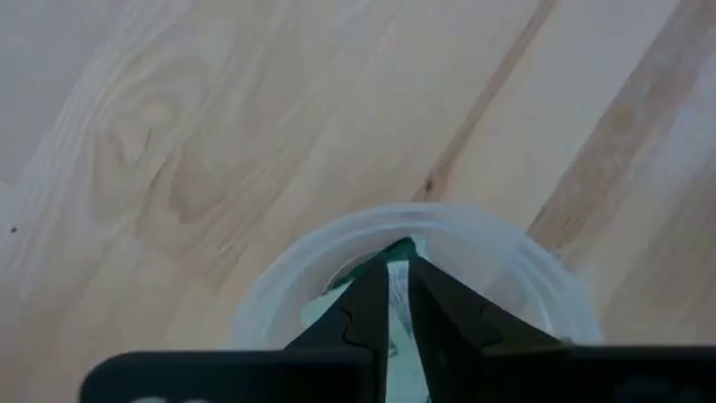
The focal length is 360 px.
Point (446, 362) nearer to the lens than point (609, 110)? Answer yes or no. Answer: Yes
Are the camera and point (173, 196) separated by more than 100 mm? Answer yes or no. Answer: Yes
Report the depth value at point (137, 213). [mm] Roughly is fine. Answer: 159 mm
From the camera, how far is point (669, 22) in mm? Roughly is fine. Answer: 159 mm
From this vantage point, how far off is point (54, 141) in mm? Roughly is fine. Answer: 156 mm
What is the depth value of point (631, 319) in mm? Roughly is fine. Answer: 168 mm
